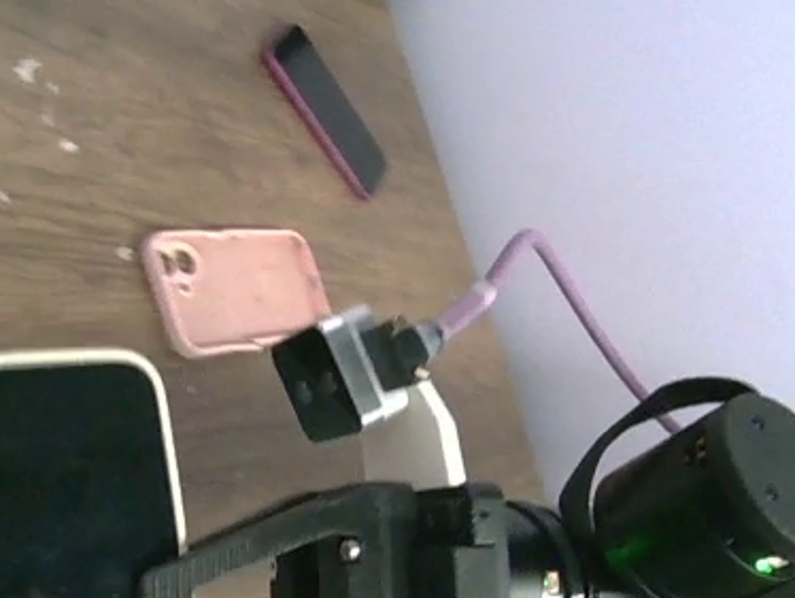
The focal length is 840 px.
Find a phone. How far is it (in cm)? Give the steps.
Pixel: (296, 67)
Edges: (278, 38), (377, 187)
Size in the image = sqrt((377 - 278)^2 + (187 - 38)^2) = 179 px
Physical size: about 14.4 cm
Depth = focal length * physical size / size in the image = 840 * 14.4 / 179 = 67.6 cm
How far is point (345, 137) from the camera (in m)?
0.696
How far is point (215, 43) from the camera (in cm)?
60.5
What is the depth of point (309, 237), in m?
0.623
